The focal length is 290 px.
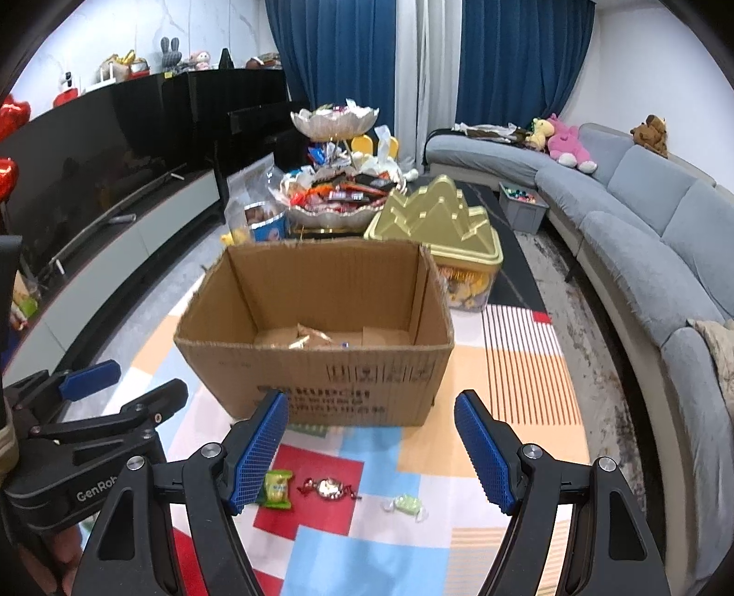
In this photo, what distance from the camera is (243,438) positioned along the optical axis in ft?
0.258

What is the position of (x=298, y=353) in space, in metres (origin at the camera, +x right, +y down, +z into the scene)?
(-0.050, 0.039, 0.198)

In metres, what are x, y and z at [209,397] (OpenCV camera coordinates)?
(-0.210, 0.129, 0.320)

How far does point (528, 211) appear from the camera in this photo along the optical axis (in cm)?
142.6

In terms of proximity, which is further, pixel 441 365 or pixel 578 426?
pixel 578 426

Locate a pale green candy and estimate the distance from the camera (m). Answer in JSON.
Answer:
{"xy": [406, 505], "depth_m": 0.219}

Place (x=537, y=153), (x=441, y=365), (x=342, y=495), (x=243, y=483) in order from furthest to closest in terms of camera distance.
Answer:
(x=537, y=153) → (x=342, y=495) → (x=441, y=365) → (x=243, y=483)

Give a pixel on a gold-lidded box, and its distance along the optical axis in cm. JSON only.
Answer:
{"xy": [441, 228], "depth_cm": 38.0}

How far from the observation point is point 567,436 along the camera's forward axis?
10.38 inches

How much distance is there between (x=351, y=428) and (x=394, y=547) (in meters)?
0.143

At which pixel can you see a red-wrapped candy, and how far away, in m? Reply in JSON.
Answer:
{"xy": [328, 488], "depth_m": 0.229}

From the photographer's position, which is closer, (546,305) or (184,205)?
(546,305)

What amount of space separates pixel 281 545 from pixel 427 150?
200.1 centimetres

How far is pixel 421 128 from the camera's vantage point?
2169mm

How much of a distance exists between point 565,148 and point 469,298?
210.1 cm

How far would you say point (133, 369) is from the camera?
0.346 m

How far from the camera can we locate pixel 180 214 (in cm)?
127.0

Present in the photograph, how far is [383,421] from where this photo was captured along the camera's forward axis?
0.923 ft

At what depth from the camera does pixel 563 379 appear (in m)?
0.328

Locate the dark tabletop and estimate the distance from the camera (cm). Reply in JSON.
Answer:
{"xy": [510, 279], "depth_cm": 51.0}

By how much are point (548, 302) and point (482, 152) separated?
1.080 meters
